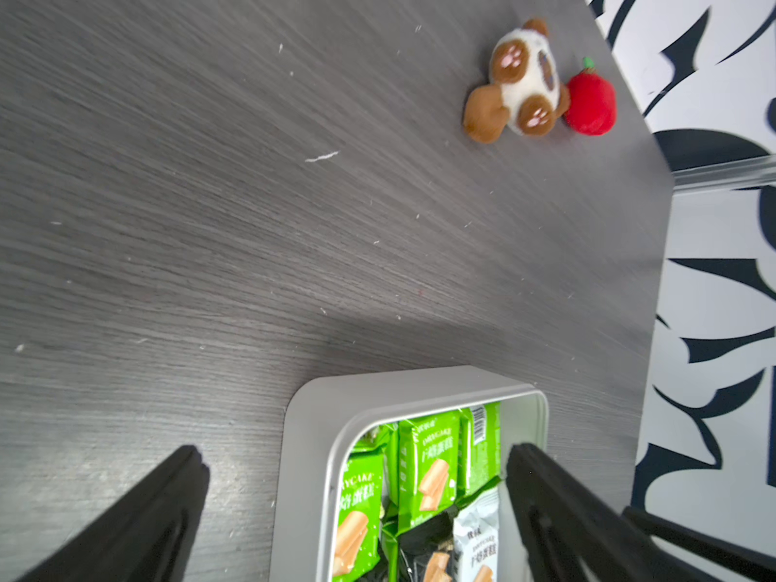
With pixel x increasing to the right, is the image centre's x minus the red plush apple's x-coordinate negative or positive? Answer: Negative.
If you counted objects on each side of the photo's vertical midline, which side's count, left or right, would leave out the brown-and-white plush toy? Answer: Left.
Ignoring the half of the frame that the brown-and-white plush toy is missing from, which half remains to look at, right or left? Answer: Right.
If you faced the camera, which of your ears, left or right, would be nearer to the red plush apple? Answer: Left.
